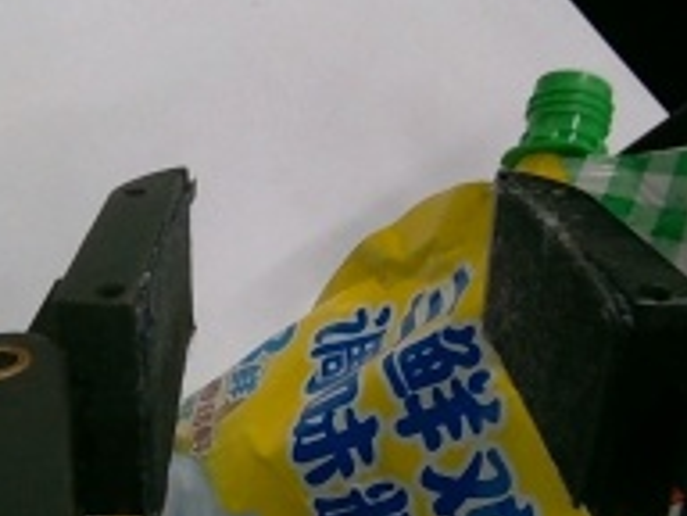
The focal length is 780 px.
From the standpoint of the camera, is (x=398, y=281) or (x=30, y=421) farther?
(x=398, y=281)

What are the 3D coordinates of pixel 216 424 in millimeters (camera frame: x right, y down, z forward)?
(-30, 39, 183)

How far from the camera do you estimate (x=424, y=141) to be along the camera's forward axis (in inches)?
16.97

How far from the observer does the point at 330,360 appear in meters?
0.174

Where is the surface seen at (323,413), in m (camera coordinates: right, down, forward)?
(-0.004, 0.032, 0.161)

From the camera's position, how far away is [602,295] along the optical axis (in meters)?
0.079

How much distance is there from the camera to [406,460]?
15.1 centimetres

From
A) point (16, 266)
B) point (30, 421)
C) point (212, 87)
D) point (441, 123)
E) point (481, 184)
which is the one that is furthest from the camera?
point (441, 123)

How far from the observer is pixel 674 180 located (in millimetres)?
114

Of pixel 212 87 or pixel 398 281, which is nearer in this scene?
pixel 398 281

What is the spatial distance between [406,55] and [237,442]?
33.3 centimetres

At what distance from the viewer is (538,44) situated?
1.805ft

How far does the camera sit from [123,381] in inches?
3.01

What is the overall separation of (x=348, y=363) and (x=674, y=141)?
7.69 inches

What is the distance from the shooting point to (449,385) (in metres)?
0.149

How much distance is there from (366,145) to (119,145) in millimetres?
138

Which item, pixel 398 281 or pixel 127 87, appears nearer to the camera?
pixel 398 281

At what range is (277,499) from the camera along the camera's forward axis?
164 mm

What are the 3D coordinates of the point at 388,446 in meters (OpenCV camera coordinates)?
(0.008, 0.036, 0.152)

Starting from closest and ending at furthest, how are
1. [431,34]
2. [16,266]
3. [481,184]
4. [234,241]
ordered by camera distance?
[481,184] < [16,266] < [234,241] < [431,34]

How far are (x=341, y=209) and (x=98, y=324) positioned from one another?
299 millimetres

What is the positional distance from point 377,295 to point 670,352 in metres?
0.107

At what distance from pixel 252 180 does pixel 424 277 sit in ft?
0.617
